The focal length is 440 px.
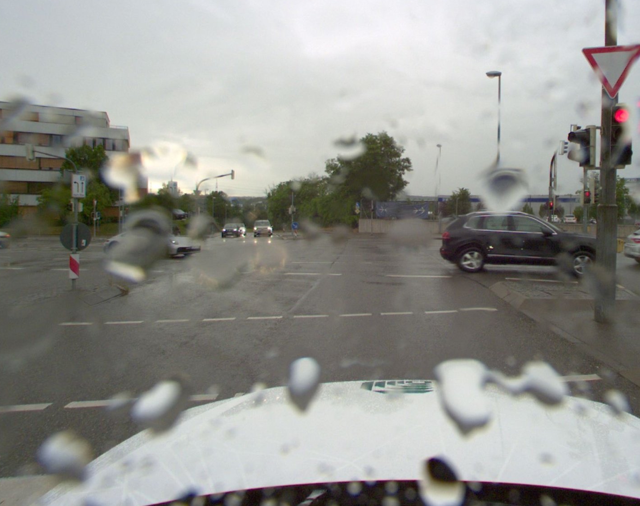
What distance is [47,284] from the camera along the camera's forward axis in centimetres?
968

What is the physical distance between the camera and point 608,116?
5479 millimetres

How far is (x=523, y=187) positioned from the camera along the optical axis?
18.2m

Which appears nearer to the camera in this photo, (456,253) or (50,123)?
(456,253)

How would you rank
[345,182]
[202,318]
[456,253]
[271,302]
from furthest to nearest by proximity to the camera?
[345,182] → [456,253] → [271,302] → [202,318]

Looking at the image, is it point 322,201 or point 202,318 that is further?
point 322,201

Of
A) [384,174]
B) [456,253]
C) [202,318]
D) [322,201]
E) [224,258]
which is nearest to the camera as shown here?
[202,318]

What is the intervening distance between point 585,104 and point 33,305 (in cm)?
1054

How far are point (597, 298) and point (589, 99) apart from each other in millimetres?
2885

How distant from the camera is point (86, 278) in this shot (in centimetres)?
995

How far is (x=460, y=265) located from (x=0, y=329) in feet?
31.6

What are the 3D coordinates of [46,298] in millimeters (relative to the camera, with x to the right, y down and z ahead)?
(-5187, 820, 9635)

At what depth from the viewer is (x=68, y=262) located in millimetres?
9634

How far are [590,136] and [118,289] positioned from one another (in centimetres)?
949

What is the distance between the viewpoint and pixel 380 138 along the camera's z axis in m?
48.0

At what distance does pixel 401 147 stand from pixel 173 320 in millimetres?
44891

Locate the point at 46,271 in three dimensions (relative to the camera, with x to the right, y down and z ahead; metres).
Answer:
(-5.25, 0.30, 9.68)

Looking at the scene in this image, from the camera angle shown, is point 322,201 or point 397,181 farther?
point 322,201

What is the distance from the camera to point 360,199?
168 feet

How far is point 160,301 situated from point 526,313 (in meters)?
7.03

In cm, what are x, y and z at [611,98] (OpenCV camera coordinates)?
(417, -216, 549)

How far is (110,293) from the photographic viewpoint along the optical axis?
10024 millimetres

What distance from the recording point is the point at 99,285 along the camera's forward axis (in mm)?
10090
